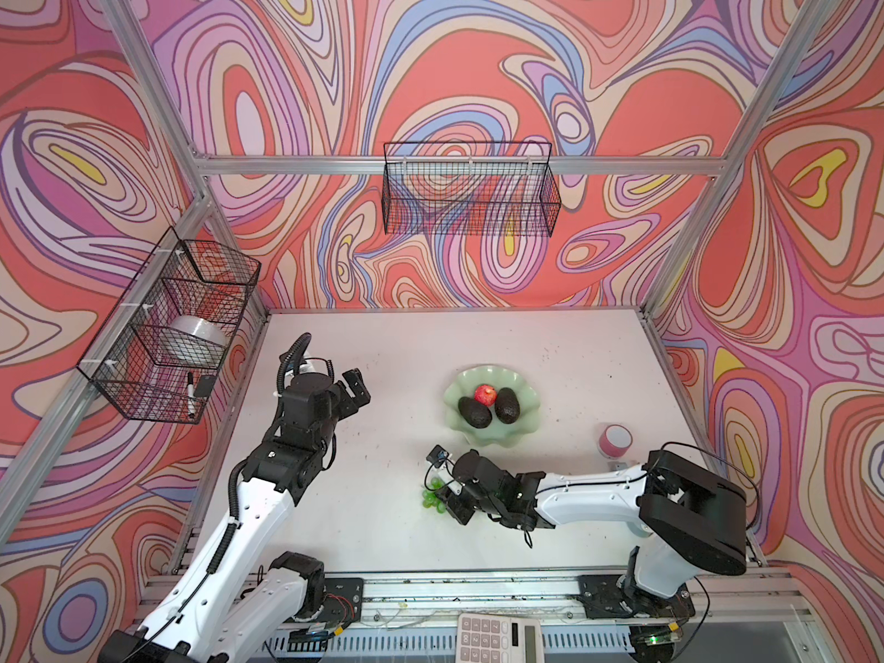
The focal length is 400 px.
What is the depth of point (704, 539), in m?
0.437
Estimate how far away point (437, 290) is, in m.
1.234
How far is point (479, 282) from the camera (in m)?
1.215
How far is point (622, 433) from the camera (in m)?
0.917
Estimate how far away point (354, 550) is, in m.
0.805
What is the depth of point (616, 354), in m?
1.140
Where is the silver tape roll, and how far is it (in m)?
(210, 335), 0.748 m
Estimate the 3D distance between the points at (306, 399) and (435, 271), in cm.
72.0
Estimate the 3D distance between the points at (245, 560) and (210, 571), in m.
0.035
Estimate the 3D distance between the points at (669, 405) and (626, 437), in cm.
21.9
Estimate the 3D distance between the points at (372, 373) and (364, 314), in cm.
25.5
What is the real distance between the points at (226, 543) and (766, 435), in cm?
98.3
